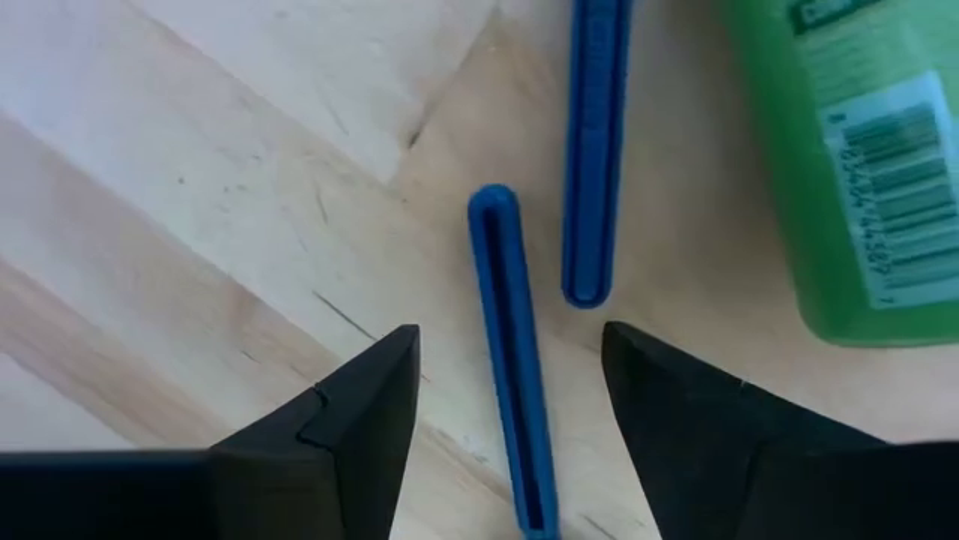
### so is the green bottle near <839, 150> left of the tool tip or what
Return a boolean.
False

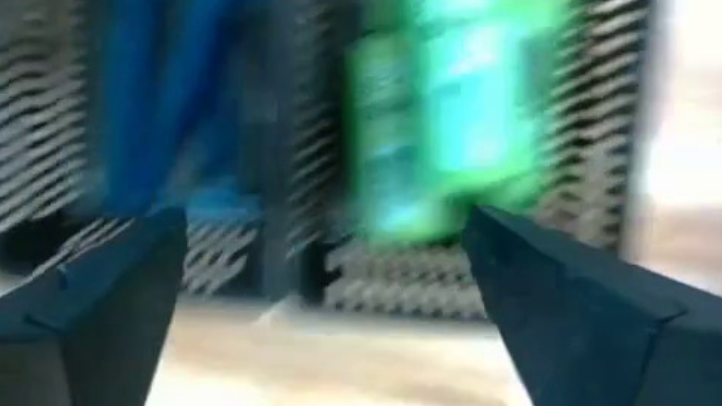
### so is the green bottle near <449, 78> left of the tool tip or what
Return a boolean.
False

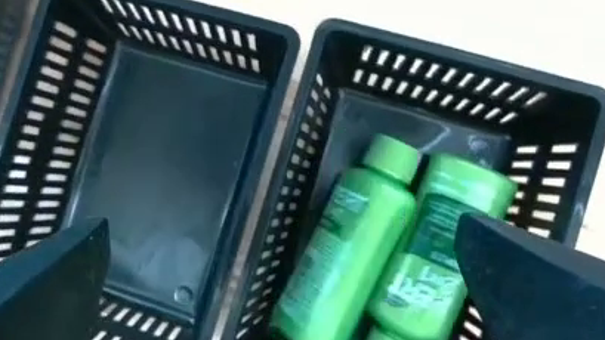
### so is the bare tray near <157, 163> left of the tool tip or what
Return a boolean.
True

